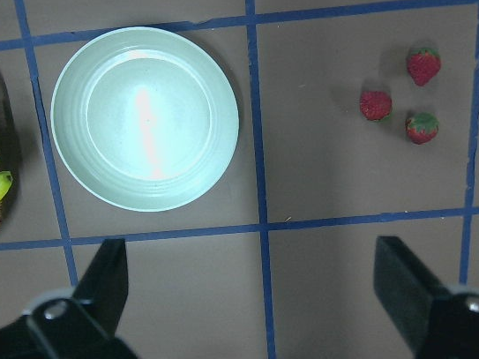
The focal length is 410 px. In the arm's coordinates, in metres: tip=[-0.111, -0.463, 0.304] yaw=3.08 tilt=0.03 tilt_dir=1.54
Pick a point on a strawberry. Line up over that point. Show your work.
Strawberry: at (423, 61)
Going straight down, the gripper lands at: (237, 119)
Offset right in the picture ≈ 0.186 m
Offset up in the picture ≈ 0.058 m
Picture right, in the arm's axes = (cos(yaw), sin(yaw)) = (cos(3.08), sin(3.08)) = (-0.998, 0.062)
Picture up, in the arm's axes = (-sin(yaw), cos(yaw)) = (-0.062, -0.998)
Move = offset right × picture right + offset up × picture up = 0.186 × (-0.998, 0.062) + 0.058 × (-0.062, -0.998) = (-0.189, -0.046) m
Target = tip + move = (-0.111, -0.463) + (-0.189, -0.046) = (-0.300, -0.509) m
Length of the move = √((-0.189)² + (-0.046)²) = 0.195 m
Lined up before moving (within 0.02 m)? 0.195 ≥ 0.02, so no
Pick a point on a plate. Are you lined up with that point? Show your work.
Plate: at (145, 116)
Going straight down, the gripper lands at: (237, 119)
Offset right in the picture ≈ -0.099 m
Offset up in the picture ≈ 0.002 m
Picture right, in the arm's axes = (cos(yaw), sin(yaw)) = (cos(3.08), sin(3.08)) = (-0.998, 0.062)
Picture up, in the arm's axes = (-sin(yaw), cos(yaw)) = (-0.062, -0.998)
Move = offset right × picture right + offset up × picture up = -0.099 × (-0.998, 0.062) + 0.002 × (-0.062, -0.998) = (0.099, -0.008) m
Target = tip + move = (-0.111, -0.463) + (0.099, -0.008) = (-0.012, -0.471) m
Length of the move = √(0.099² + (-0.008)²) = 0.099 m
Lined up (within 0.02 m)? 0.099 ≥ 0.02, so no
